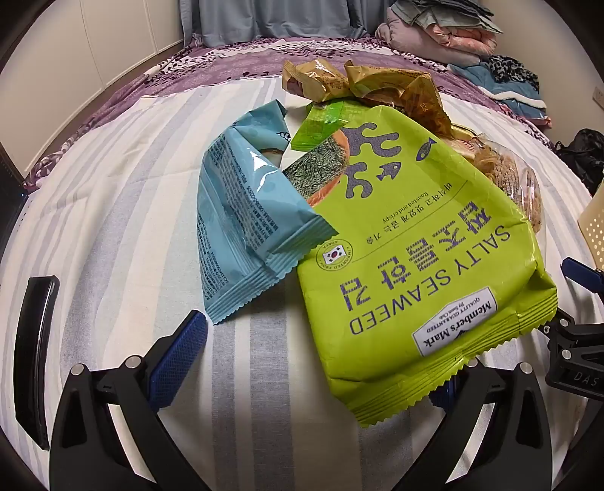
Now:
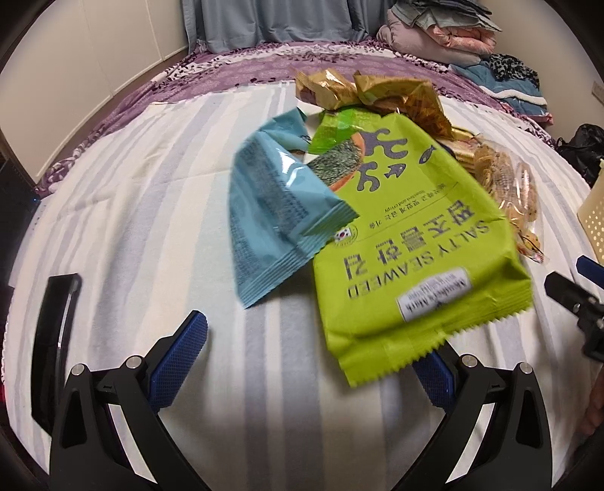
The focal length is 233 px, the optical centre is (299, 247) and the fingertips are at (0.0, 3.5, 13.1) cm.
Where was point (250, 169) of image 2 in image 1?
[217, 171]
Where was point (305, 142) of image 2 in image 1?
[284, 139]
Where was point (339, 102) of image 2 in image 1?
[328, 94]
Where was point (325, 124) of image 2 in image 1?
[311, 118]
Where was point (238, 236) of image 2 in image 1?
[205, 245]
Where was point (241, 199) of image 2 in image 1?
[208, 205]
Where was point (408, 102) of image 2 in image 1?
[404, 96]
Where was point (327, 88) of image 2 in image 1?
[315, 79]
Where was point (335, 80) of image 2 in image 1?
[325, 70]
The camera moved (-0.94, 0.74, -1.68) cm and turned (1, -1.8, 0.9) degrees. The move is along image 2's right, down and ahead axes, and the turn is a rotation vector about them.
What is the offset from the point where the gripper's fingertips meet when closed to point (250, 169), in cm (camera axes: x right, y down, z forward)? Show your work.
Match in image 1: (217, 171)
Lens distortion: too large to triangulate
Estimated depth ≈ 13.7 cm
Right of the camera ≈ -3.1 cm
Down from the camera ≈ -4.8 cm
From the fingertips = (right, down, depth) - fingertips = (-3.1, -4.8, 13.7) - (0.0, 3.5, 13.1) = (-3.1, -8.3, 0.6) cm
Between the fingers? no
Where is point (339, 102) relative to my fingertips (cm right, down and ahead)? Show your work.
Match in image 1: (328, 94)
Lens distortion: too large to triangulate
Estimated depth ≈ 19.2 cm
Right of the camera ≈ 3.9 cm
Down from the camera ≈ -14.1 cm
From the fingertips = (right, down, depth) - fingertips = (3.9, -14.1, 19.2) - (0.0, 3.5, 13.1) = (3.9, -17.6, 6.1) cm
Between the fingers? no
